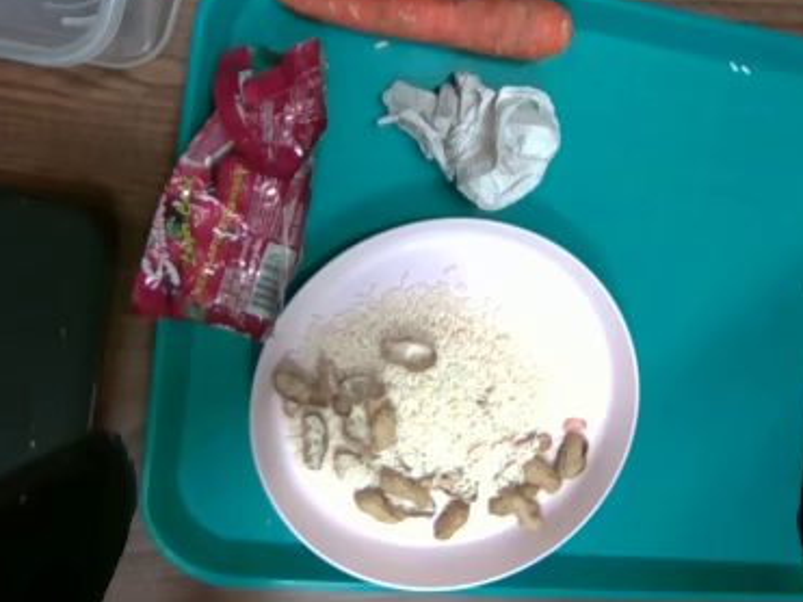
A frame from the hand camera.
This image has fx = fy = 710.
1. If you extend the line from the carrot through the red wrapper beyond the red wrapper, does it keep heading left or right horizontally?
Left
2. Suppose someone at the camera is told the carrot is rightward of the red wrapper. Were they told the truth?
Yes
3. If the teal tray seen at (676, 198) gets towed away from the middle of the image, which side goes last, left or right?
Left
